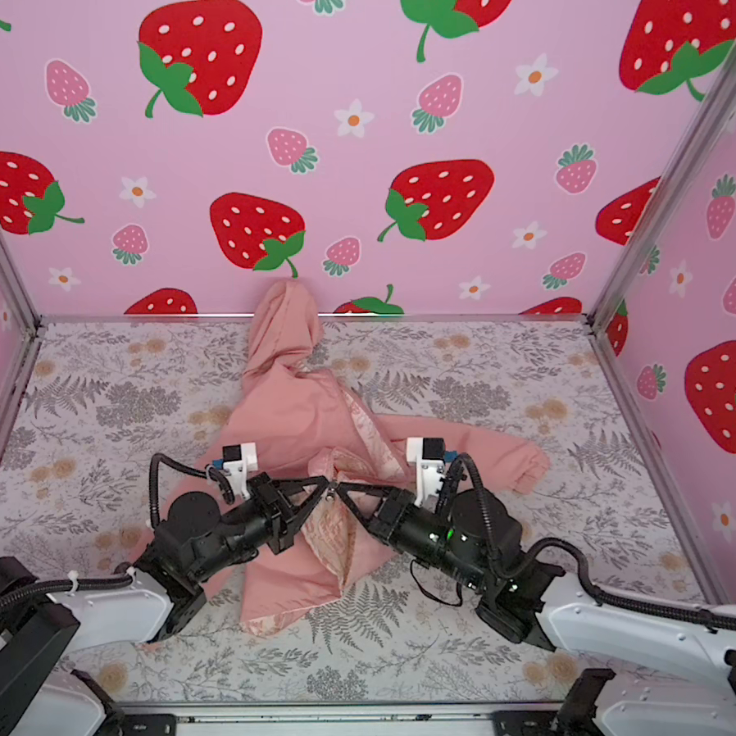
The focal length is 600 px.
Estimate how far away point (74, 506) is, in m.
0.976
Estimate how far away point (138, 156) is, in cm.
99.9
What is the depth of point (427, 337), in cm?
121.4
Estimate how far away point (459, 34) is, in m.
0.861
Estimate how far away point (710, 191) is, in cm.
96.1
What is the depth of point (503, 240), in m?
1.138
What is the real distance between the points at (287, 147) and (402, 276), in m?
0.356
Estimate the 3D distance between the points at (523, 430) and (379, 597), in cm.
41.3
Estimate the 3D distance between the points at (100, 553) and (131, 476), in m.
0.139
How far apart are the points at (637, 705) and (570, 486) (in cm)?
43.9
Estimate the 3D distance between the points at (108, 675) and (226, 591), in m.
0.192
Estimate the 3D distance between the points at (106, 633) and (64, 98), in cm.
78.2
